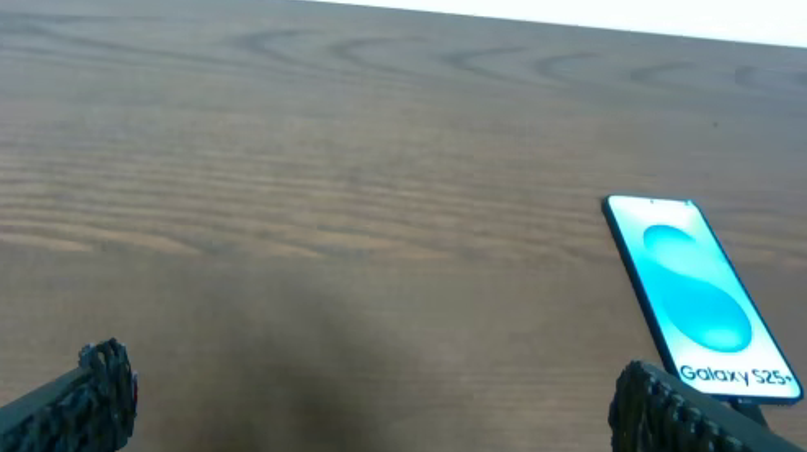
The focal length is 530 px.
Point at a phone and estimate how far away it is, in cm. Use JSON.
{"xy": [716, 343], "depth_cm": 32.0}
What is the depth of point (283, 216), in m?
0.355
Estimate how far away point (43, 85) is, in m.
0.419
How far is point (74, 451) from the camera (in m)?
0.084
